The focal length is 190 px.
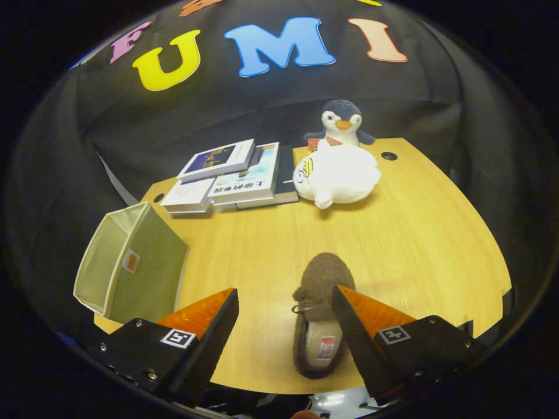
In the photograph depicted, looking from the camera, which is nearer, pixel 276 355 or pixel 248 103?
pixel 276 355

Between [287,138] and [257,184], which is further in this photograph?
[287,138]

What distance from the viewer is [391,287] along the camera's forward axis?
0.821 feet

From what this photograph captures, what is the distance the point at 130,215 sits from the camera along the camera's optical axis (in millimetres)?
337

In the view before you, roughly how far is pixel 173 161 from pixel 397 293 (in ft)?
3.178

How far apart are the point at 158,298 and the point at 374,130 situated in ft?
3.026

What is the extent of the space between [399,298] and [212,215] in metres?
0.482

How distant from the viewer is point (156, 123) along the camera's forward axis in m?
0.623

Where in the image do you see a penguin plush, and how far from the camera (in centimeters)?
(342, 122), 39.7 centimeters

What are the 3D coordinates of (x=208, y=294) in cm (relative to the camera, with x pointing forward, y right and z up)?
(33.1, -14.5, -19.3)

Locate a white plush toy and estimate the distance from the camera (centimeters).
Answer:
(338, 174), 36.5 centimeters

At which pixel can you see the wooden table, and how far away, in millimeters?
[418,244], 286 millimeters

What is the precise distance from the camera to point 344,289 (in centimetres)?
12.9

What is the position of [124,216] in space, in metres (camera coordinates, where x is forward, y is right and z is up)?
(0.338, -0.361, -0.013)

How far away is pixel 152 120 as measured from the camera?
0.605 meters

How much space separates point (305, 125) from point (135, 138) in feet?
2.544

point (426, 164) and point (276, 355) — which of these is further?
point (426, 164)

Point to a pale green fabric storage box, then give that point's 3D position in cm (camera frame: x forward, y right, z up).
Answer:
[131, 265], at (23.8, -25.2, -10.4)

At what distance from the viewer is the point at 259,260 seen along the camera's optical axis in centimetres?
36.2

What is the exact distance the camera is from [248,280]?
33.5cm

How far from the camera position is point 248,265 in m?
0.361

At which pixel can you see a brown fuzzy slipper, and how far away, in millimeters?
(322, 291), 225 millimeters
